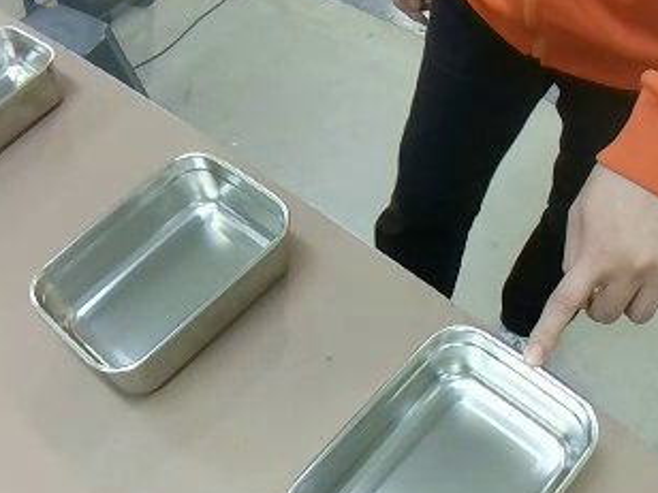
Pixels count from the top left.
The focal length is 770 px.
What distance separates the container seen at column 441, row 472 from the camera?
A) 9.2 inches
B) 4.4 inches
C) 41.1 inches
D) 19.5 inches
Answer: D
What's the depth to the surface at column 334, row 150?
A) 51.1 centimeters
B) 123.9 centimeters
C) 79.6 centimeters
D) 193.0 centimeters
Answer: D
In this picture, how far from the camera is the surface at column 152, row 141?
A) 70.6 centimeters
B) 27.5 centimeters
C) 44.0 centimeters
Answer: A
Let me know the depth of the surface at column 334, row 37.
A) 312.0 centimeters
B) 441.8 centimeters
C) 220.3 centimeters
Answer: C
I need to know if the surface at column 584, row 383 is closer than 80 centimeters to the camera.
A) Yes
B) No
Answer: B
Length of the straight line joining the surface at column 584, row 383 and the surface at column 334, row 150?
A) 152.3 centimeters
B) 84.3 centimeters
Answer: B
